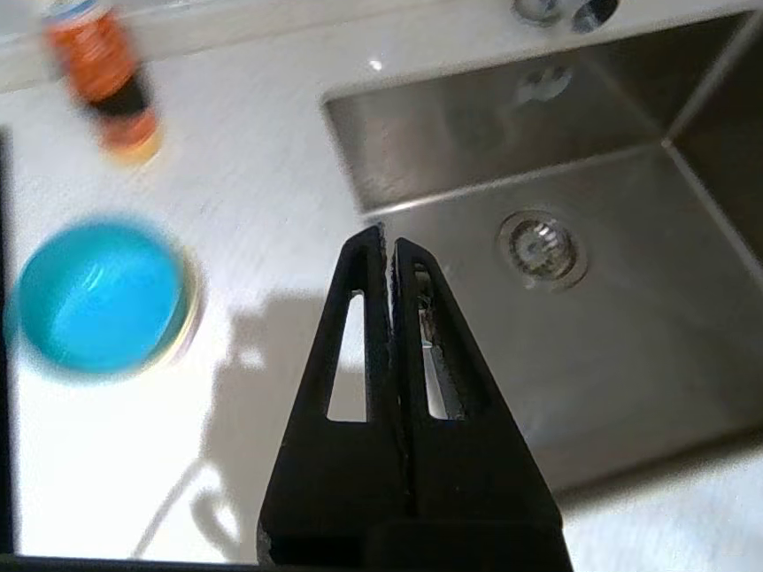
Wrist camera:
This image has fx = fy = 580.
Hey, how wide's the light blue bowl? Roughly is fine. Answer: approximately 12 centimetres
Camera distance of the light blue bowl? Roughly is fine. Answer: approximately 44 centimetres
